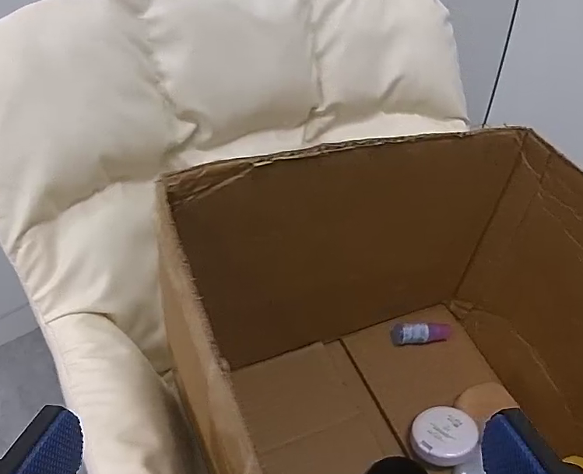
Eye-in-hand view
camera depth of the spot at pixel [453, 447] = 334 millimetres
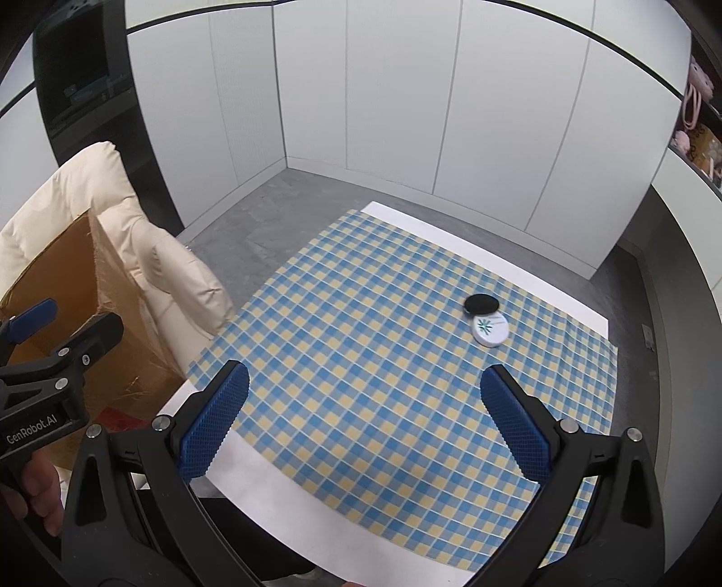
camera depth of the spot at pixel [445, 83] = 821 millimetres
